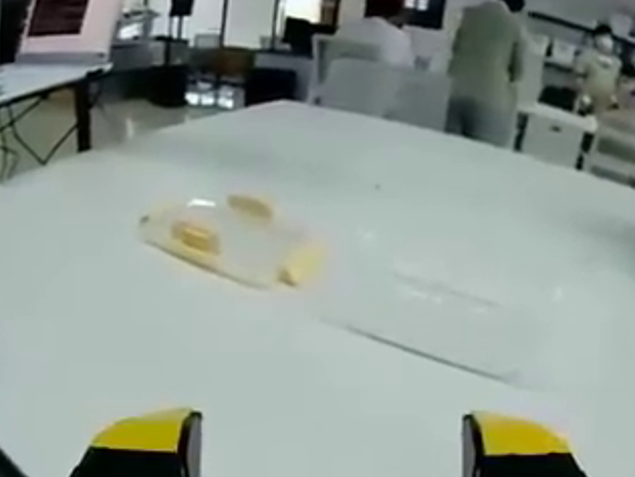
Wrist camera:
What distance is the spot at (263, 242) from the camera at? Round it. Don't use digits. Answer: Forty-five centimetres
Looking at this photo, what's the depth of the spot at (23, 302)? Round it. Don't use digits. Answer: Thirty-one centimetres
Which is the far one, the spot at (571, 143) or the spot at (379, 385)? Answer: The spot at (571, 143)
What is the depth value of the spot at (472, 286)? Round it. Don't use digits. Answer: Forty-three centimetres
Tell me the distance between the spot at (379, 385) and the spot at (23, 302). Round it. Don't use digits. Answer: Thirty-one centimetres
